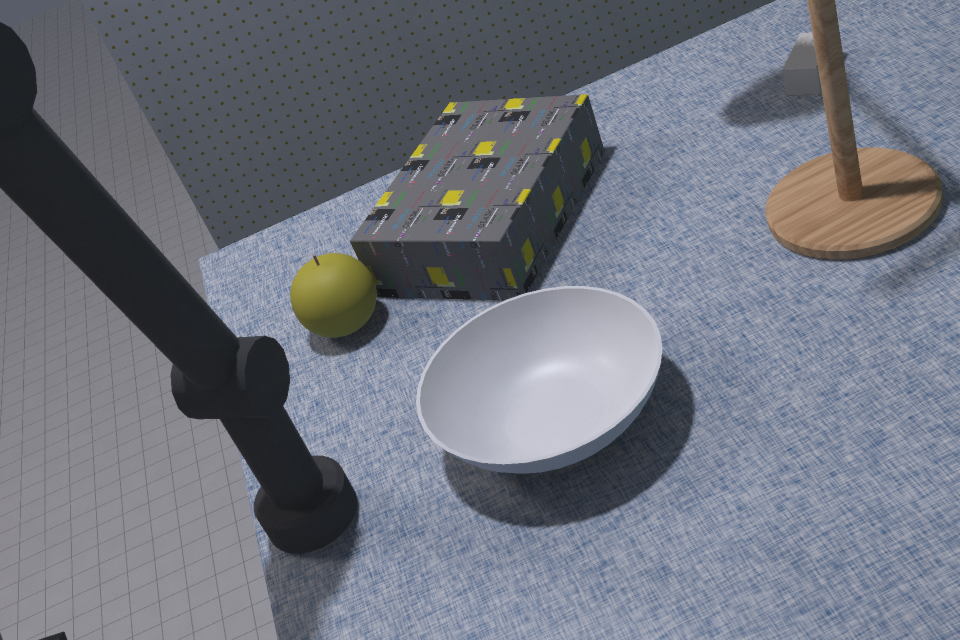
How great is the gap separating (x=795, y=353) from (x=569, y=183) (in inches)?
12.04

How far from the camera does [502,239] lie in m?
1.00

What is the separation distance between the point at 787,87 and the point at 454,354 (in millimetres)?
443

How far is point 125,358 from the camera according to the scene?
2934 millimetres

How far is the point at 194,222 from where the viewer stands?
3.35 m

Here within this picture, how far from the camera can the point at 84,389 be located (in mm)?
2887

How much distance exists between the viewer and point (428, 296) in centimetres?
108.4

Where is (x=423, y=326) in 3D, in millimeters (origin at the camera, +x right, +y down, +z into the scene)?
(-49, 6, 1058)

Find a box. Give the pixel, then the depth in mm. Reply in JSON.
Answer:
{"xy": [802, 68], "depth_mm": 1129}

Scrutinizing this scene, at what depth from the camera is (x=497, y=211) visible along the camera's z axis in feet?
3.40

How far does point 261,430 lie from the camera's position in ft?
2.74

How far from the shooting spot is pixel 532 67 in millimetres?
1555

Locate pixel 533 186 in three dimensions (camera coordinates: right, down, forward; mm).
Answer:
(46, -115, 1051)

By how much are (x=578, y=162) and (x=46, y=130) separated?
0.58 metres

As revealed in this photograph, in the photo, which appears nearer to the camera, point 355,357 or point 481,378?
point 481,378

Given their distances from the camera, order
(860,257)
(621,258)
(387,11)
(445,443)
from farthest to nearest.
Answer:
(387,11)
(621,258)
(860,257)
(445,443)

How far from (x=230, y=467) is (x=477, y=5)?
1319 millimetres

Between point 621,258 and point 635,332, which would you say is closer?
point 635,332
